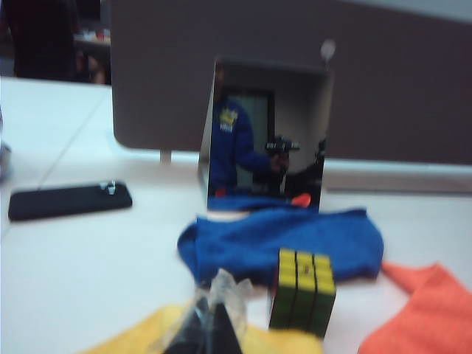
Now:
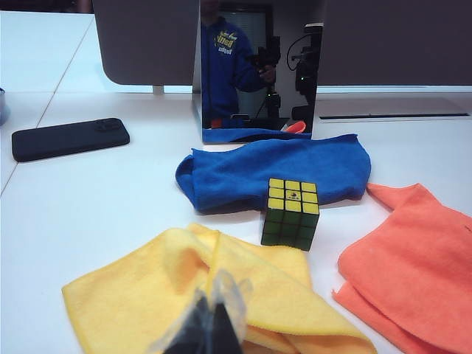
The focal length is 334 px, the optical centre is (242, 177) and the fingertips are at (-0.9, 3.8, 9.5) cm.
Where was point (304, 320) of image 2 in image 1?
out of view
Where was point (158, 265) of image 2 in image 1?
[152, 349]
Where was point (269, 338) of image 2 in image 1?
out of view
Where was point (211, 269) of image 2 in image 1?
out of view
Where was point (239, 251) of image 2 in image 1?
[245, 336]
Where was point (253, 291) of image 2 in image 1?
out of view
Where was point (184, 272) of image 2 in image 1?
out of view
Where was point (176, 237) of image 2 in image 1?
[174, 317]
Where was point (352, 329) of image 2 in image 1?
out of view
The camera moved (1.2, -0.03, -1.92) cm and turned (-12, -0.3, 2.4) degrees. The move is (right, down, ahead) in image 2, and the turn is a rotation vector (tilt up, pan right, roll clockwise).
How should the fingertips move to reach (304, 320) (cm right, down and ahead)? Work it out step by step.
Same point in image 1: out of view, so can't triangulate
Depth: about 26.7 cm
Right of the camera = (x - centre x) * depth / focal length = (304 - 242) * 26.7 / 334 = 5.0 cm
Down from the camera = (y - centre y) * depth / focal length = (320 - 177) * 26.7 / 334 = 11.4 cm
From the fingertips = (right, down, depth) - fingertips = (5.0, 11.4, 26.7) - (-0.9, 3.8, 9.5) = (5.9, 7.6, 17.2) cm
Between the fingers? no
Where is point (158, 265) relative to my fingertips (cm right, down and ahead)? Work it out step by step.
Same point in image 1: (152, 349)
Lens distortion: small
With the camera's turn undone = (152, 349) rotated by (12, 0.3, -2.4) degrees = (166, 271)
Shift in x = 166 - 158 = 8 px, too small to triangulate
Depth: about 33.8 cm
Right of the camera = (x - centre x) * depth / focal length = (158 - 242) * 33.8 / 334 = -8.5 cm
Down from the camera = (y - centre y) * depth / focal length = (265 - 177) * 33.8 / 334 = 8.9 cm
From the fingertips = (right, down, depth) - fingertips = (-8.5, 8.9, 33.8) - (-0.9, 3.8, 9.5) = (-7.6, 5.1, 24.3) cm
Between the fingers? no
